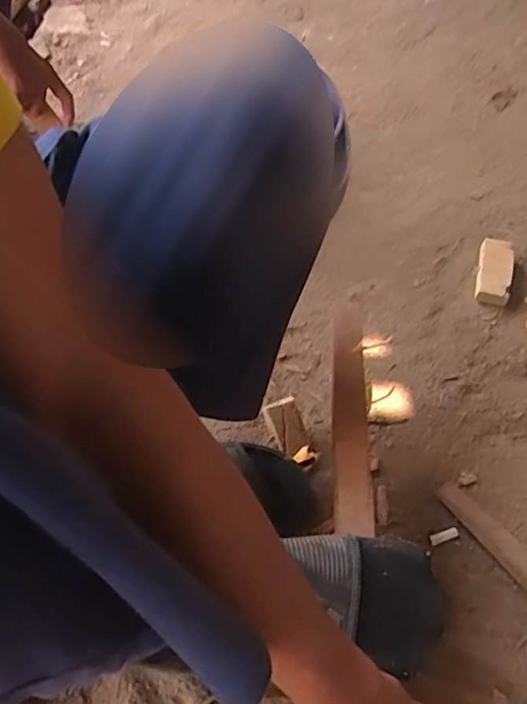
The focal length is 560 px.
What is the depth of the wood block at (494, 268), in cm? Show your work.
Opposite edges: (499, 239), (491, 305)
Real span ≈ 9.5 cm
Span in pixels = √((499 - 491)² + (305 - 239)²) = 66 px
Depth = focal length × real span / span in pixels = 560 × 9.5 / 66 = 80.6 cm
